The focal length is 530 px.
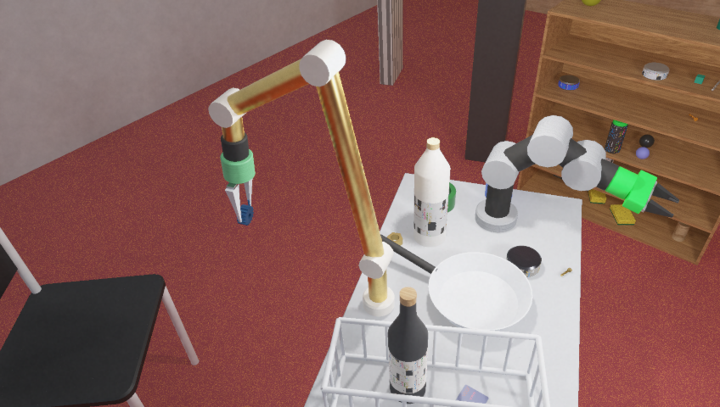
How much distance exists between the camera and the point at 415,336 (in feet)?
3.115

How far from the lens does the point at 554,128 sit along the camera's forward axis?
122.4 cm

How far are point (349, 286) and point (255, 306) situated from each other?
1.284 ft

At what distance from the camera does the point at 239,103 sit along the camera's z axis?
1027 mm

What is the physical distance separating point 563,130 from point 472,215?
1.234 feet

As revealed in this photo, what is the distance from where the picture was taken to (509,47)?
2.378 meters

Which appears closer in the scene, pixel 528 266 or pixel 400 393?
pixel 400 393

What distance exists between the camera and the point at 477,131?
270.5 cm

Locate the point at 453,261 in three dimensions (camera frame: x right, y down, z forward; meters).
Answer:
(0.236, 0.147, 1.324)

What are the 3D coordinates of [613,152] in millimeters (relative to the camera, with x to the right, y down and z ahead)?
(1053, -213, 2182)

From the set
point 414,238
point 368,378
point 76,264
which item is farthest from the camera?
point 76,264

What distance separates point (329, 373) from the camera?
0.984 meters

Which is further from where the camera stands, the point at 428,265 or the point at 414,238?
the point at 414,238

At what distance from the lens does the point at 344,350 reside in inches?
45.18

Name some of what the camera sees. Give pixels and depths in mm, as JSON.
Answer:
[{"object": "bottle", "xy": [430, 196], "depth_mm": 1301}, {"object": "can", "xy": [525, 259], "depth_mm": 1314}, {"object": "gear", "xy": [246, 214], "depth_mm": 1254}, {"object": "pan", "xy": [475, 288], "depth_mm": 1292}]

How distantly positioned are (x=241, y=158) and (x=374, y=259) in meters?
0.361

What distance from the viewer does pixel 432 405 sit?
93.6 cm

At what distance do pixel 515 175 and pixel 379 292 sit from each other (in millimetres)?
449
